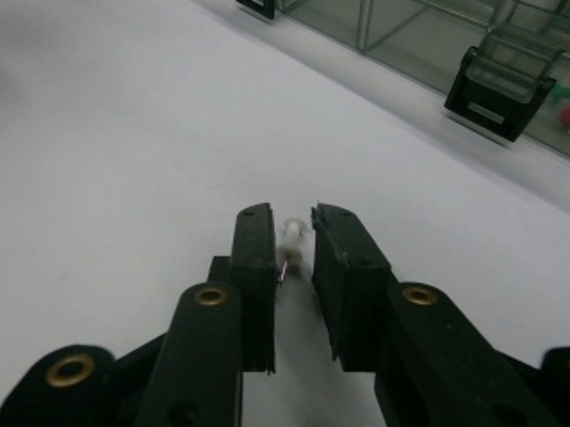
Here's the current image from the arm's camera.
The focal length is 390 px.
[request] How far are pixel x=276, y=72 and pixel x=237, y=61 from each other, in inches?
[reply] 0.8
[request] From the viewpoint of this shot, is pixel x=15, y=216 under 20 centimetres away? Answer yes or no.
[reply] Yes
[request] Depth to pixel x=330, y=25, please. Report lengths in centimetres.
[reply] 17.1
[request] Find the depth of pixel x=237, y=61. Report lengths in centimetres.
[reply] 17.1
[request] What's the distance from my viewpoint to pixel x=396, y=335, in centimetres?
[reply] 6.4
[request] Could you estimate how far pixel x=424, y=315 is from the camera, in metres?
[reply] 0.063
